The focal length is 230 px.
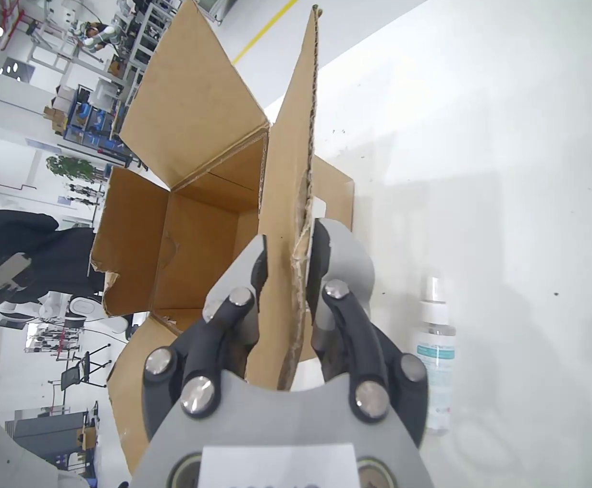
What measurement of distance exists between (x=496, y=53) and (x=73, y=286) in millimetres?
1931

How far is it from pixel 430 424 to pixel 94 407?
6.212m

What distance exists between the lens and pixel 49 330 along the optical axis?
4211 mm

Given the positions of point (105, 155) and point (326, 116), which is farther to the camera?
point (105, 155)

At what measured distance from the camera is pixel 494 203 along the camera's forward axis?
214mm

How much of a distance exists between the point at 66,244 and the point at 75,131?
4.990 meters

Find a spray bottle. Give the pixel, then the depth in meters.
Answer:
(436, 359), 0.209 meters

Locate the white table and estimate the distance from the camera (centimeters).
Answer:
(471, 139), 23.3 centimeters

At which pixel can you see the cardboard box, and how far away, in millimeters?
[192,243], 451 millimeters

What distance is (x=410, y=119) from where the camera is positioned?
284mm

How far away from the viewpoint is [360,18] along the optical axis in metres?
1.181

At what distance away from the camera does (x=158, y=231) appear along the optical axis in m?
0.403

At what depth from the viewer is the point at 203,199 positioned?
44.0 cm

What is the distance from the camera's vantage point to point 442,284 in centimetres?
23.7

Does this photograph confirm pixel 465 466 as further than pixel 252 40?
No

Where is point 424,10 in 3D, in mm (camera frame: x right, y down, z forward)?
(174, -317, 281)

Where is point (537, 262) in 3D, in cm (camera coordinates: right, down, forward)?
(20.7, 1.7, 18.6)

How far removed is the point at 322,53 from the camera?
53.32 inches

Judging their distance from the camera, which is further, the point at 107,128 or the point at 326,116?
the point at 107,128

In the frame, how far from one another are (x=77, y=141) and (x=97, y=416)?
546.1cm
